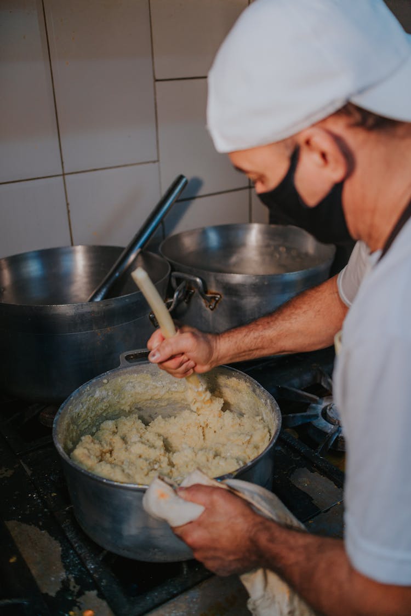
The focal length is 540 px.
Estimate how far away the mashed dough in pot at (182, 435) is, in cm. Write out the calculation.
Opposite edges: (76, 463), (265, 423)
True size ≈ 36.8 cm
Size in pixels = √((265 - 76)² + (463 - 423)²) = 193 px
Depth = focal length · true size / size in pixels = 540 · 36.8 / 193 = 103.0 cm
